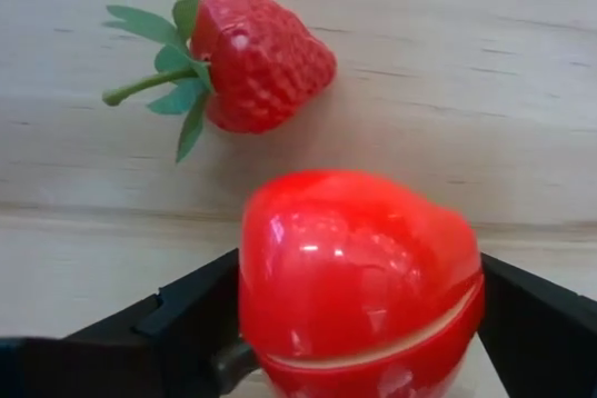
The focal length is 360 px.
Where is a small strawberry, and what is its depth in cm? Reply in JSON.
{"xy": [251, 68], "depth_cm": 7.4}
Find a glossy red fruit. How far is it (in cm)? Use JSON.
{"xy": [360, 297], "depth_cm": 6.8}
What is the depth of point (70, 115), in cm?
10.3
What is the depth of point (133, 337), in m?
0.057
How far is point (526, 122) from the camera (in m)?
0.105
